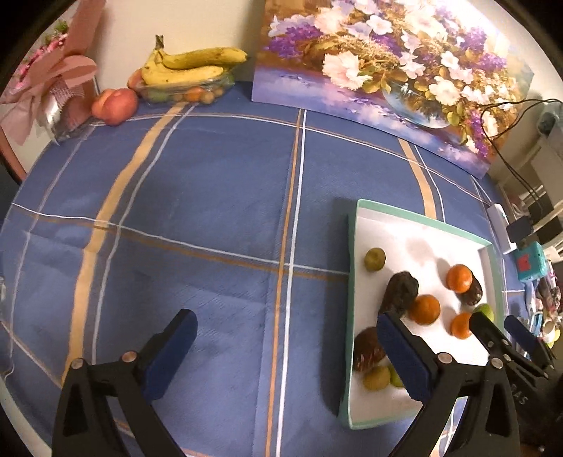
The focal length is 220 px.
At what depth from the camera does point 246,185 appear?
242 millimetres

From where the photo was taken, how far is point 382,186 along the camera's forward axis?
0.272 metres

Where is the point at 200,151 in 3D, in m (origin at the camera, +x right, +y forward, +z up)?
(-0.114, 0.254, 0.130)

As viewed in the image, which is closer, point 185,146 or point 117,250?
point 117,250

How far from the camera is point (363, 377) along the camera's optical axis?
173mm

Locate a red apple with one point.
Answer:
(114,102)

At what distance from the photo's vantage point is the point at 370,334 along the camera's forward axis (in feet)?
0.558

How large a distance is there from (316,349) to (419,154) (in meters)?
0.401

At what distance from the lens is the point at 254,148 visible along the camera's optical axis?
268 millimetres

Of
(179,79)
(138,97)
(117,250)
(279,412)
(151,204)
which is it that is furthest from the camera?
(138,97)

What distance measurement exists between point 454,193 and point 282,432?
459 millimetres

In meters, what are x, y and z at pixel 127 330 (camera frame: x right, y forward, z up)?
(-0.153, 0.158, -0.081)

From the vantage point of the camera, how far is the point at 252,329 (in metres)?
0.182

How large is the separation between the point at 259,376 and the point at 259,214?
6.42 inches

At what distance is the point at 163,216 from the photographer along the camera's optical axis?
21.1 cm

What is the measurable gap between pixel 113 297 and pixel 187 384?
116mm

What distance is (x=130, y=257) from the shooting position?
18.6cm

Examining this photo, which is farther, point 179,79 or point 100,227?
point 179,79
